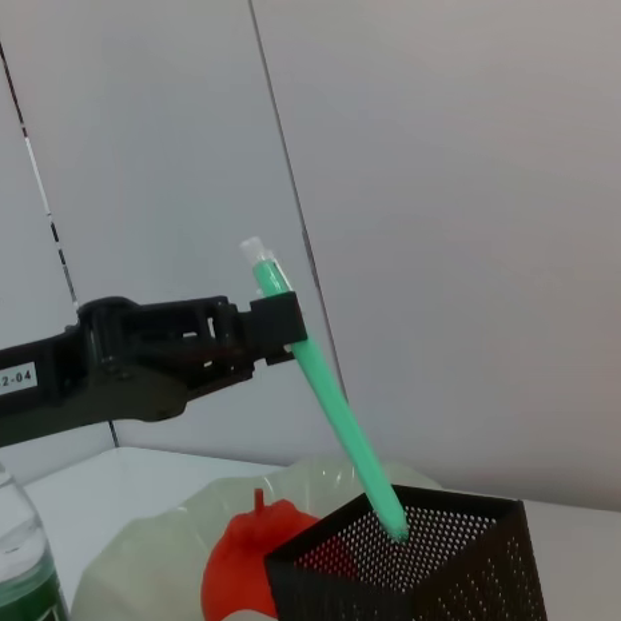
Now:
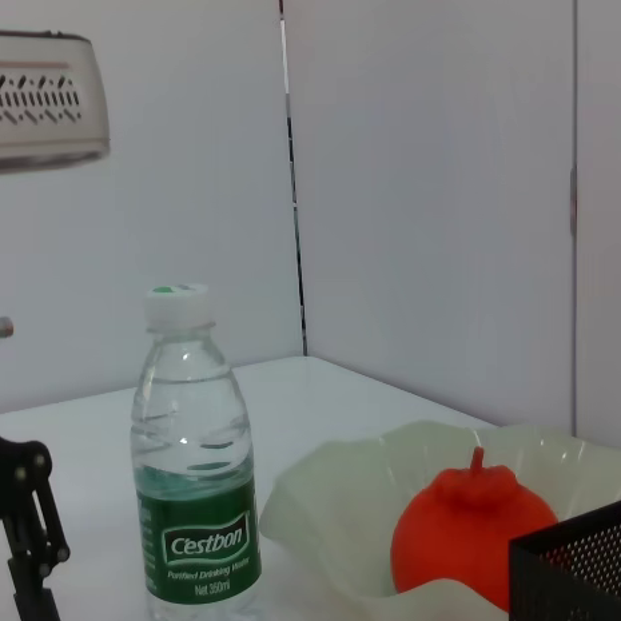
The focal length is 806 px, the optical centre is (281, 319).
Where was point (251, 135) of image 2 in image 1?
[15, 247]
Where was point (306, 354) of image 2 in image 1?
[117, 446]
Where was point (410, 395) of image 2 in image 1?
[217, 460]
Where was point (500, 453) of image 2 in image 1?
[289, 490]
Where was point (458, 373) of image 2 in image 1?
[254, 428]
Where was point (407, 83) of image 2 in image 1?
[149, 178]
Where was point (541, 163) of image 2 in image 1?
[275, 230]
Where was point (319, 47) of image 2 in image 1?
[63, 156]
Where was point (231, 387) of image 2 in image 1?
[17, 492]
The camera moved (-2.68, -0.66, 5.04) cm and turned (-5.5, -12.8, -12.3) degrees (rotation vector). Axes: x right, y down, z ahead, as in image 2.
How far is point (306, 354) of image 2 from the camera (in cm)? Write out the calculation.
In image 1: (117, 446)
Lens distortion: small
With the camera's turn undone = (117, 446) rotated by (5.5, 12.8, 12.3) degrees = (284, 348)
Parallax in x = 284 − 306 = -22 px
Pixels from centre = 284 − 281 = 3 px
Depth = (focal length × move right − pixels from centre × move ahead) / parallax = (806 × (-2.68) − 3 × 5.04) / (-22) = (-2160.08 − 15.12) / (-22) = -2175.2 / (-22) = 98.9 cm
